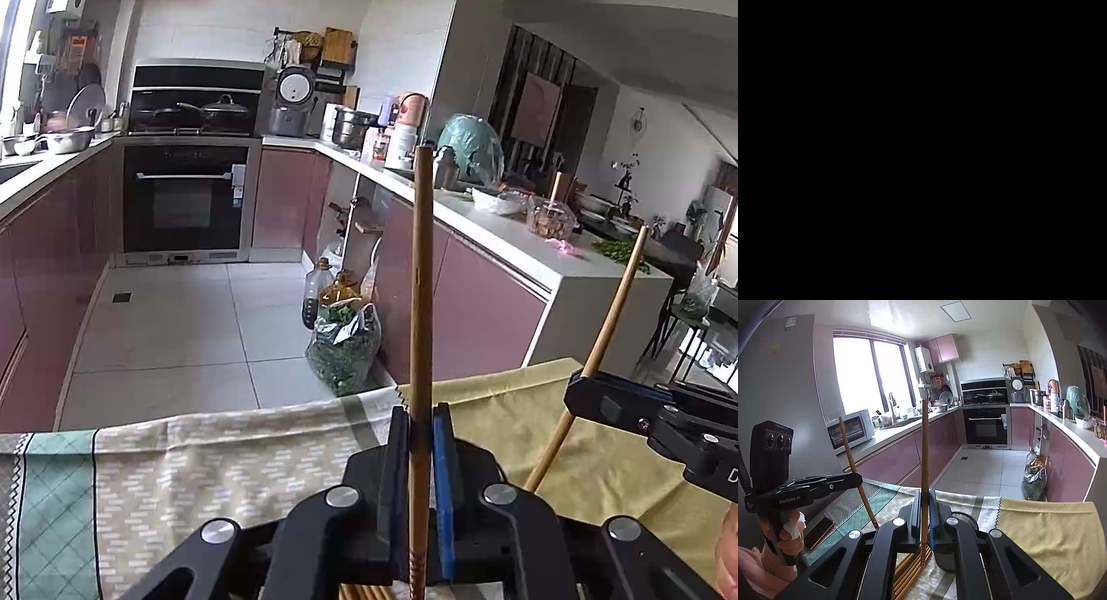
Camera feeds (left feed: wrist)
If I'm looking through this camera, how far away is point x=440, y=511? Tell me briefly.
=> Looks like 8 cm.
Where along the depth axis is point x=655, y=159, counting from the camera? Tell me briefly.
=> Somewhere near 407 cm.
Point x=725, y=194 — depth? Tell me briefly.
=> Its depth is about 441 cm.
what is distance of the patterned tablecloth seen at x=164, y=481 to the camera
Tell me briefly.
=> It's about 31 cm away.
